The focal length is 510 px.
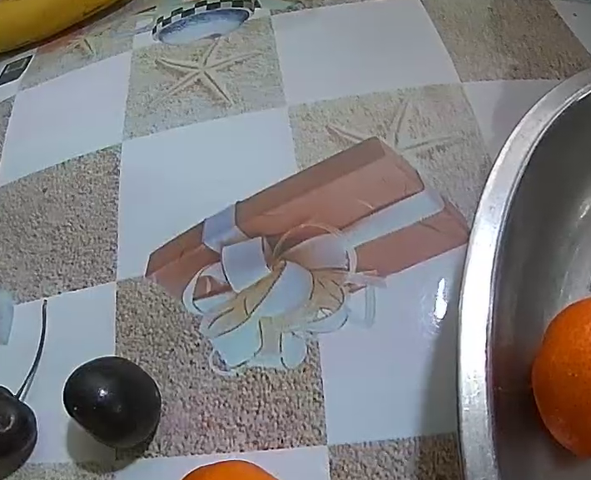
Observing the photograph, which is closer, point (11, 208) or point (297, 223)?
point (297, 223)

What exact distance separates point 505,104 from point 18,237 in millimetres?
197

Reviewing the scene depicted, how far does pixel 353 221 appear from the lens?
163mm

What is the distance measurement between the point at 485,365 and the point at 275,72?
0.468 ft

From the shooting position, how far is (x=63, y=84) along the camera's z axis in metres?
0.228

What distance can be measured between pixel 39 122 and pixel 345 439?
0.195 meters

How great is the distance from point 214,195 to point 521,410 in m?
0.119

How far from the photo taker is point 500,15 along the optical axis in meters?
0.202

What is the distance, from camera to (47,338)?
0.164m

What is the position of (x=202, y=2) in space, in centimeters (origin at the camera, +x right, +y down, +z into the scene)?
(-4.1, -12.4, 23.8)

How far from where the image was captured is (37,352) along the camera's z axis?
0.534 feet

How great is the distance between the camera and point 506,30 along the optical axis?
0.645 ft

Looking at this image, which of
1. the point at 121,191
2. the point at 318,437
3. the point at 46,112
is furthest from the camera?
the point at 46,112

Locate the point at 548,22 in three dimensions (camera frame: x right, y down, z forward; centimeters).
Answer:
(11.5, -10.5, 19.8)

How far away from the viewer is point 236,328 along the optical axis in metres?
0.153

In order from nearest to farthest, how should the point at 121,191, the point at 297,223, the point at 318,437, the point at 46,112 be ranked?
the point at 318,437 → the point at 297,223 → the point at 121,191 → the point at 46,112

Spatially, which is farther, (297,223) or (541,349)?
(297,223)

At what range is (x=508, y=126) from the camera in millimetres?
172

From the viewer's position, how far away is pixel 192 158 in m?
0.186

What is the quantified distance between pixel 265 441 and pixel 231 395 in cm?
1.7

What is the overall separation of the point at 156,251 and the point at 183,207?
0.059 ft

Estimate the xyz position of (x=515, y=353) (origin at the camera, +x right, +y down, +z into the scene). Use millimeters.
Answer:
(56, 25, 118)

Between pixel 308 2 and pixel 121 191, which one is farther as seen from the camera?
pixel 308 2
